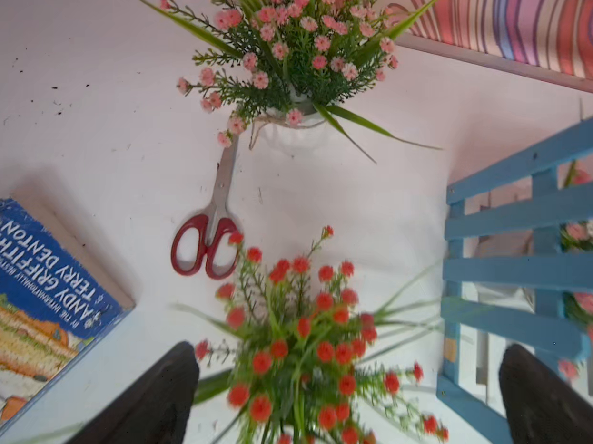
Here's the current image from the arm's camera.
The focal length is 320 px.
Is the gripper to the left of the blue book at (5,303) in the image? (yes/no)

no

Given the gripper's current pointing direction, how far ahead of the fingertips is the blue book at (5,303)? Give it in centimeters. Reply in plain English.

Moving straight along its axis, the tool tip reaches the level of the blue book at (5,303) after 12.3 centimeters.

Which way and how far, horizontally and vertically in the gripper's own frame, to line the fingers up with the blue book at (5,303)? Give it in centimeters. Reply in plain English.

Aligning the claw with the blue book at (5,303) in the gripper's own frame takes 27.0 centimeters to the left and 10.8 centimeters down.

